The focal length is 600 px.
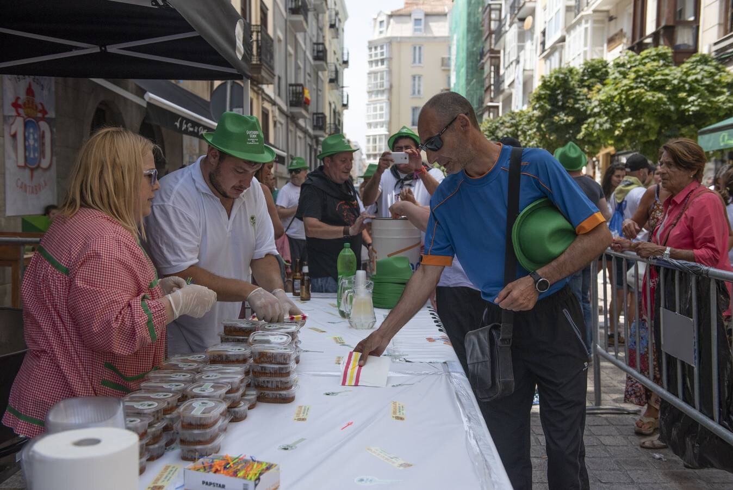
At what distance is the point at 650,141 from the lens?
45.5 feet

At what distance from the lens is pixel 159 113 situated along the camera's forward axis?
7.32 metres

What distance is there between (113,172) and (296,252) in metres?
6.02

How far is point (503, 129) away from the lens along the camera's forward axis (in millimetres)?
29672

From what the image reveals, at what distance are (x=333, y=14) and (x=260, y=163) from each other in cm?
5153

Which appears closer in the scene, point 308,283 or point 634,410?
point 308,283

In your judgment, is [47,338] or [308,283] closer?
[47,338]

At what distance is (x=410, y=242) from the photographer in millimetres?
4219

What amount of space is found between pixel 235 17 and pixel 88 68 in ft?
4.78

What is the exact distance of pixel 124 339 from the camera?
1824mm

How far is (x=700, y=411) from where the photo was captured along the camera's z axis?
3.32m

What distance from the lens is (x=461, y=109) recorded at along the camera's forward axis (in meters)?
2.60

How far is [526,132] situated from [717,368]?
24644 mm

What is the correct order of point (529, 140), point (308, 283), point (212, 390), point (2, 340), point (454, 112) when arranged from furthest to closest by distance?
point (529, 140), point (308, 283), point (2, 340), point (454, 112), point (212, 390)

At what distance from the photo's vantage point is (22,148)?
6402 mm

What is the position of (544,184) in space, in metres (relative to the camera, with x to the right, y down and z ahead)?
(0.76, -0.26, 2.55)

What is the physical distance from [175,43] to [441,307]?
8.43 feet

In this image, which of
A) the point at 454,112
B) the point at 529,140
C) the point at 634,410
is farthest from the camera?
the point at 529,140

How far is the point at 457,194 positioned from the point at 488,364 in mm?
799

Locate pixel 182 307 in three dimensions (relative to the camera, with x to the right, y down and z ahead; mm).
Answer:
(-650, 223, 2117)

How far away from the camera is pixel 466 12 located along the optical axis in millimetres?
56438

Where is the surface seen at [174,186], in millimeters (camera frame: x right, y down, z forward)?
(-969, -295, 3020)

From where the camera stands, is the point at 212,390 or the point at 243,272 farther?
the point at 243,272
